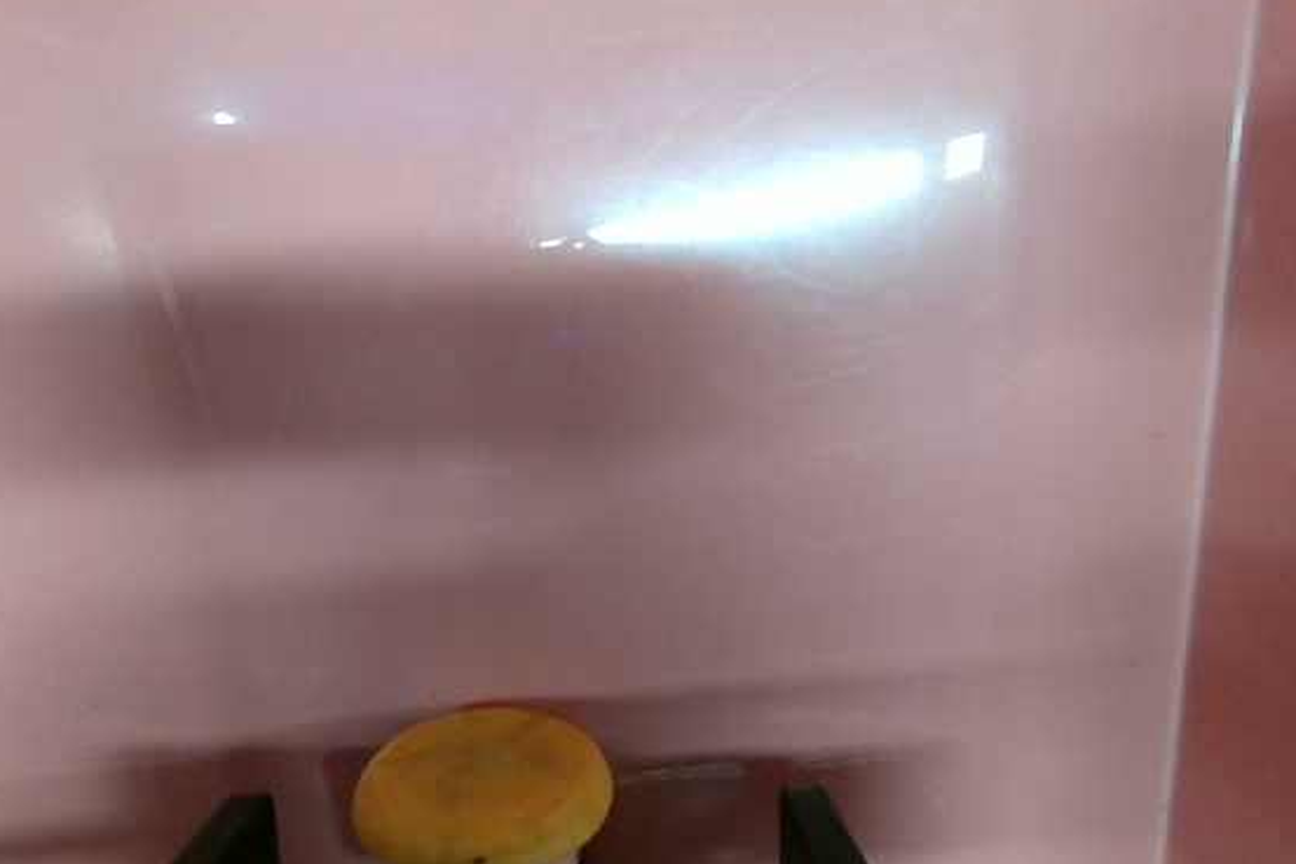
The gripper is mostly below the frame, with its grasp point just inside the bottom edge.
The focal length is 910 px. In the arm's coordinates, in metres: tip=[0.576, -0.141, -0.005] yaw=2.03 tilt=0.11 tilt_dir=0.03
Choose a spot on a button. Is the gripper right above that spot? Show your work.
Button: at (481, 792)
Where the gripper would land: (532, 832)
Error right in the image ~ -0.006 m
Error up in the image ~ 0.020 m
Image right, in the arm's axes = (cos(yaw), sin(yaw)) = (cos(2.03), sin(2.03)) = (-0.443, 0.896)
Image up, in the arm's axes = (-sin(yaw), cos(yaw)) = (-0.896, -0.443)
Move = error right * image right + error up * image up = -0.006 * (-0.443, 0.896) + 0.020 * (-0.896, -0.443) = (-0.015, -0.014) m
New position = tip + move = (0.576, -0.141) + (-0.015, -0.014) = (0.561, -0.155) m
Distance to move = sqrt((-0.015)**2 + (-0.014)**2) = 0.021 m
Lined up (within 0.02 m)? 0.021 >= 0.02, so no
